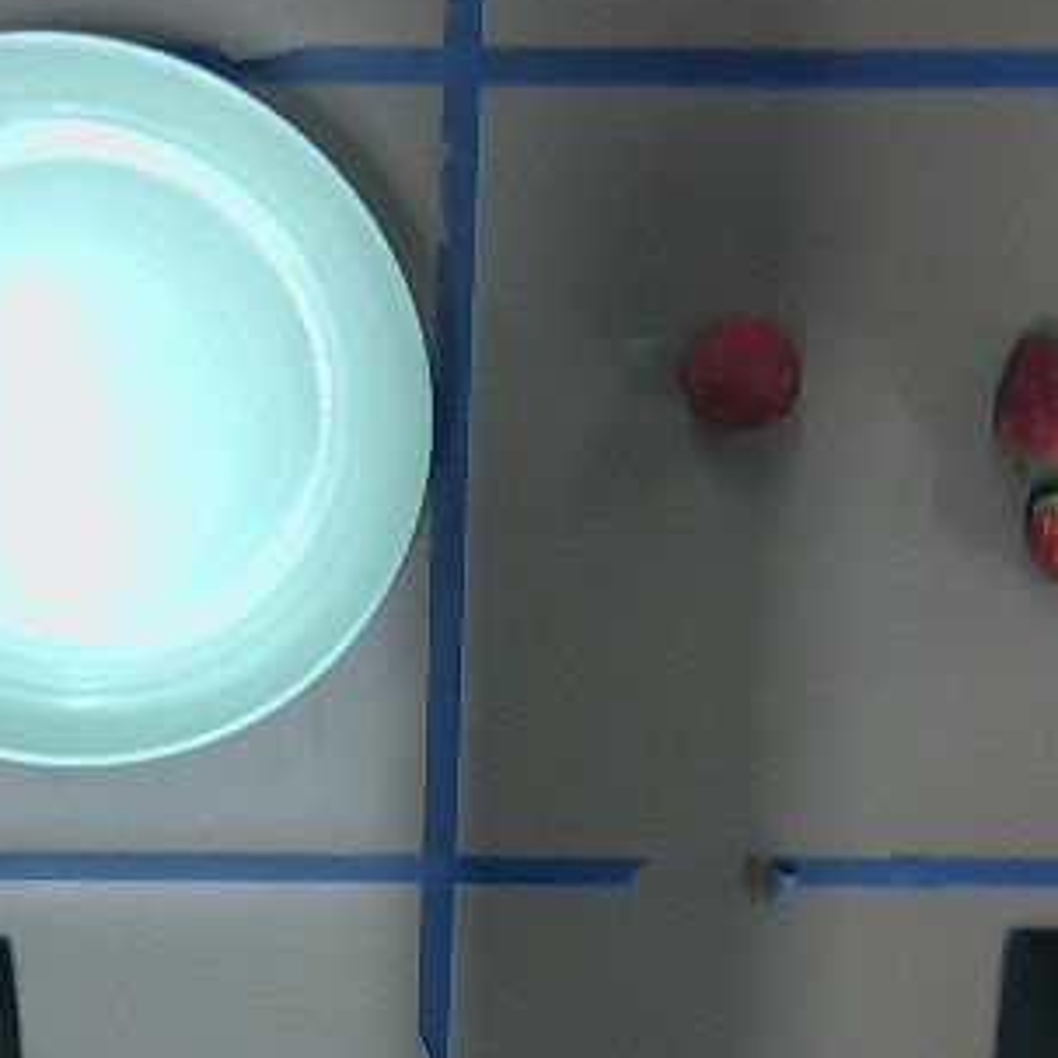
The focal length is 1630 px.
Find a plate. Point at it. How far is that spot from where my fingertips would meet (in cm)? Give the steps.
Where the fingertips would meet: at (506, 980), depth ≈ 15.9 cm
Plate: at (54, 371), depth ≈ 44.1 cm
Forward = object depth - fingertip depth = 44.1 - 15.9 = 28.2 cm
Right of the fingertips ≈ -10.2 cm
Down from the fingertips ≈ -9.6 cm
Straight-line distance = √(forward² + right² + down²) = √(28.2² + (-10.2)² + (-9.6)²) = 31.5 cm
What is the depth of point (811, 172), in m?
0.430
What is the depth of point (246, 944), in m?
0.502
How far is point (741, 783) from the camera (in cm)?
48.5
